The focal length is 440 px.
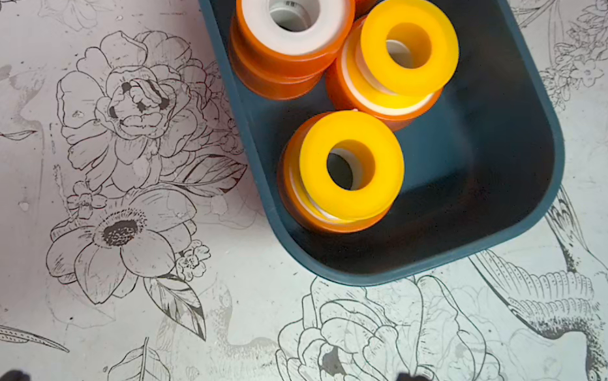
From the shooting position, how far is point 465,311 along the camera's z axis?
31.2 centimetres

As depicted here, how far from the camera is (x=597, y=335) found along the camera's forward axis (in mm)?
327

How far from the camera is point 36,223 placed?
0.26 meters

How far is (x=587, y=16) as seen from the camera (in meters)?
0.35

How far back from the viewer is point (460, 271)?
316 mm

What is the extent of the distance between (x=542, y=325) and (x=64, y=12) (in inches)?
14.75

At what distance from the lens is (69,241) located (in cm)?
26.6

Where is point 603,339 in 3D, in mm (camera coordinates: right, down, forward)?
(181, 85, 327)

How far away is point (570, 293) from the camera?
1.073ft

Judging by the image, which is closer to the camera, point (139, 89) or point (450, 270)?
point (139, 89)

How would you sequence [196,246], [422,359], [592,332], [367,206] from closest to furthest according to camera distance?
1. [367,206]
2. [196,246]
3. [422,359]
4. [592,332]

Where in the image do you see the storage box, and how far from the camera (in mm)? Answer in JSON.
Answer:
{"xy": [493, 145], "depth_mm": 301}

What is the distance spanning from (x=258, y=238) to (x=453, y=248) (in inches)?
4.50

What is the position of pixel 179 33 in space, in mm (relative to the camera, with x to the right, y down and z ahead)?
(-90, -106, 297)

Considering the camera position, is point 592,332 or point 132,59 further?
point 592,332

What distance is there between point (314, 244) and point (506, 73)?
147 mm

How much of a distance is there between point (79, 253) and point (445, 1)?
283 millimetres

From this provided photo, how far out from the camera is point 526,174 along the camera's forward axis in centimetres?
27.8
